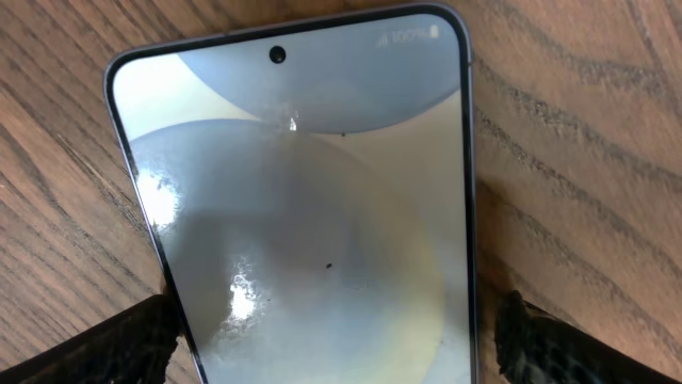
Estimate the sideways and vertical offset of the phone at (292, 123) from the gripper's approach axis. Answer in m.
0.010 meters to the left; 0.052 meters up.
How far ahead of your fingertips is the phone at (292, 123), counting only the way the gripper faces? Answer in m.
0.006 meters.
